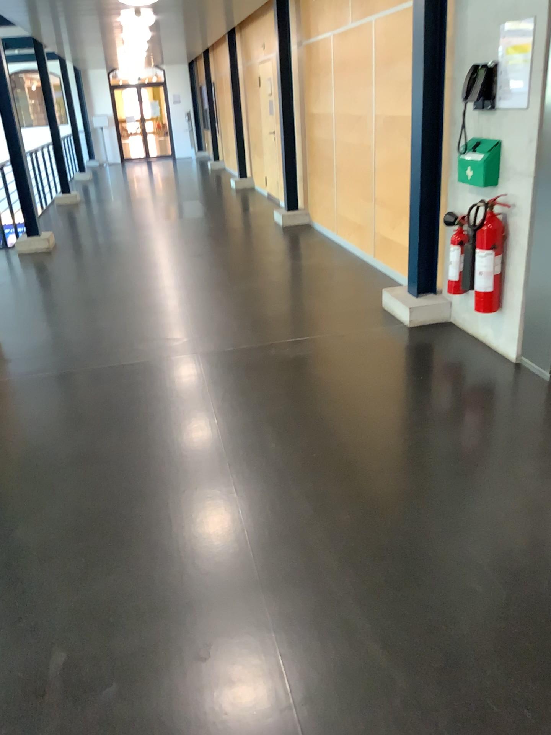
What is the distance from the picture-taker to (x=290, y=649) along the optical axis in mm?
1820

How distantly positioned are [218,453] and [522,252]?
1952mm

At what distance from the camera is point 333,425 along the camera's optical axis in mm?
3041

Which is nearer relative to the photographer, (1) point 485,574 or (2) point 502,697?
(2) point 502,697

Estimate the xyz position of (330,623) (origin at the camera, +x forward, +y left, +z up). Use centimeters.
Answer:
(190, -17, -82)

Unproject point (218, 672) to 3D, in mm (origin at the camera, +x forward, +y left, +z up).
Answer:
(1761, 161, -898)

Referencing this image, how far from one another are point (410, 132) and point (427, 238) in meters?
0.77

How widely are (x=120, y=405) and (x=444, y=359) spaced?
193 centimetres

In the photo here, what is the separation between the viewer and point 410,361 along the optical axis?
146 inches

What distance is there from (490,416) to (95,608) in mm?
2013

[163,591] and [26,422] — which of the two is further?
[26,422]

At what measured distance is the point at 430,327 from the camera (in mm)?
4227

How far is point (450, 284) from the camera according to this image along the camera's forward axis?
4.03 m

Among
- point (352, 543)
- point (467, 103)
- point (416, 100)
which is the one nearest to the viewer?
point (352, 543)

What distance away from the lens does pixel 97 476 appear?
275cm

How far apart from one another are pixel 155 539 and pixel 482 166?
8.65 ft

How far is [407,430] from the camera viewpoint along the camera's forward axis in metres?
2.95

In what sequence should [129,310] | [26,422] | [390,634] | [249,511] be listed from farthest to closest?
[129,310] > [26,422] > [249,511] > [390,634]

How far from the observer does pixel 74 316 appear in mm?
4867

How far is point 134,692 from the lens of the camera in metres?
1.72

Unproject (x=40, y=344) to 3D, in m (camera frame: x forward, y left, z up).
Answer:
(4.34, 1.66, 0.11)

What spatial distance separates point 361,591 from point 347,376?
1.70 m

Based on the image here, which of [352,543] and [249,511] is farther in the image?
[249,511]
